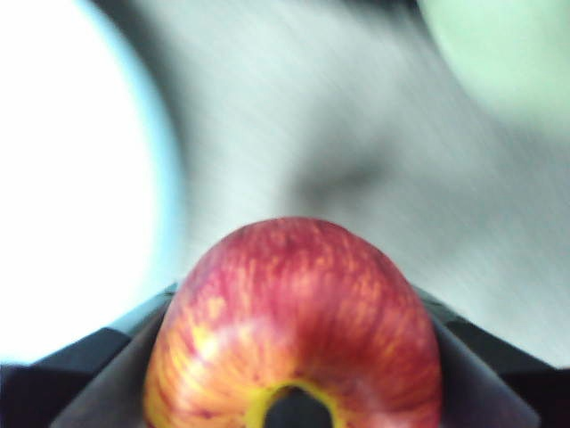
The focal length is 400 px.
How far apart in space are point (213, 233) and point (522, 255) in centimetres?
13.4

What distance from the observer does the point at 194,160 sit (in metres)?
0.184

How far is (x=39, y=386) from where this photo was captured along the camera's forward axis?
54mm

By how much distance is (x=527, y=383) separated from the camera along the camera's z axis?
5.7 centimetres

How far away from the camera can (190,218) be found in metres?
0.188

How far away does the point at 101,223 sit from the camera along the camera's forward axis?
0.192 meters

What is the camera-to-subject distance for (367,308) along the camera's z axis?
0.228 ft

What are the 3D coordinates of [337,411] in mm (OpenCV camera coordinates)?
(8, 34, 69)

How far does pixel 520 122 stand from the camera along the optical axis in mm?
162

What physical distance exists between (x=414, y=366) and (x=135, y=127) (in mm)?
162

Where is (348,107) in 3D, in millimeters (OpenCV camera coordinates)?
(24, -45, 171)

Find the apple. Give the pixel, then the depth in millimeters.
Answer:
[294, 335], 66 millimeters

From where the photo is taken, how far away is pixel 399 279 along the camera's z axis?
3.13 inches

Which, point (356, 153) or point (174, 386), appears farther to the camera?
point (356, 153)

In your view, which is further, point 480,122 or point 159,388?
point 480,122

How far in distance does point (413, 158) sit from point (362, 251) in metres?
0.102

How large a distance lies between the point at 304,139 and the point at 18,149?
0.136 meters

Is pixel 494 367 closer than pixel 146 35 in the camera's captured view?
Yes
